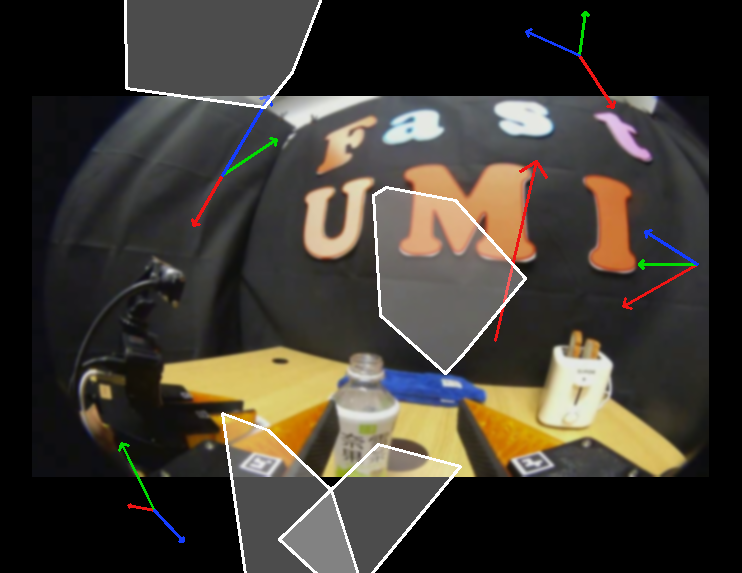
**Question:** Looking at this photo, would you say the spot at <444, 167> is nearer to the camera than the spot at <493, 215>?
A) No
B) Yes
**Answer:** A)

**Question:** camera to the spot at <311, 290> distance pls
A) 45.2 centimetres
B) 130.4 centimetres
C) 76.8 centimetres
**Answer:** C)

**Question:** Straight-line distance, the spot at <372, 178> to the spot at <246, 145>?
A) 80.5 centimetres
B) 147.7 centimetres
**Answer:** A)

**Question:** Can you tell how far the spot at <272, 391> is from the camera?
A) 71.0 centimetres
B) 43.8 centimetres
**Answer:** B)

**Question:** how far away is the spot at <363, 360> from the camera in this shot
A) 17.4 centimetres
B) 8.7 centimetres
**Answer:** A)

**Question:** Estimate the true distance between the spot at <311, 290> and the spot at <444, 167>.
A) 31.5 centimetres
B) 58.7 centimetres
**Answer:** B)

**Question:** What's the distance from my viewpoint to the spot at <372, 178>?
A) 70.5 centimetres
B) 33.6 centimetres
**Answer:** A)

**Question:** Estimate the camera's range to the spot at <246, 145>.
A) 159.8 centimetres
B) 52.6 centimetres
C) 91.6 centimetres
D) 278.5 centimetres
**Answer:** C)

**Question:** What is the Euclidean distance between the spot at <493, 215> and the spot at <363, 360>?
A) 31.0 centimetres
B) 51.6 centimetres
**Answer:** B)

